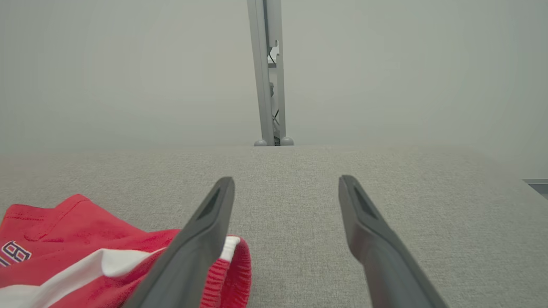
Relative to the camera, the surface at <328, 123> sits at a depth of 73 centimeters.
The image puts the surface at <395, 267> at a depth of 6 centimeters.
The surface at <507, 123> and the surface at <328, 123> are 50 centimeters apart.
From the look of it, the surface at <507, 123> is 69 centimeters from the camera.
The surface at <333, 266> is at a depth of 22 centimeters.
Comparing how far the surface at <200, 55> and the surface at <64, 146> are from the camera, the farther is the surface at <64, 146>.
The range from the camera to the surface at <457, 116> is 69 centimeters.
